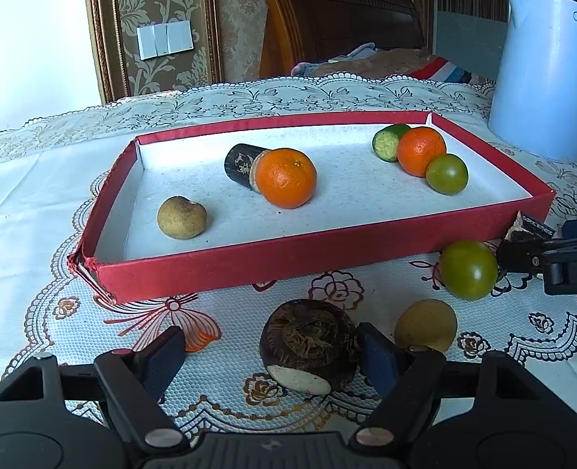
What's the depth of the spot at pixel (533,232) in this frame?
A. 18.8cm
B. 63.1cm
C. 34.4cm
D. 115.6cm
A.
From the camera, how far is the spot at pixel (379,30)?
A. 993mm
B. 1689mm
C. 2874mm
B.
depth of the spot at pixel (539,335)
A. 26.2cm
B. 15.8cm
B.
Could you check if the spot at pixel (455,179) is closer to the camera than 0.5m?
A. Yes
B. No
A.
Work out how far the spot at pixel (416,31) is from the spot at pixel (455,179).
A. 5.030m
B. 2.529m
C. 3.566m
B.
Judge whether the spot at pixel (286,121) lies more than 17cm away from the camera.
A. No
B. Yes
B.
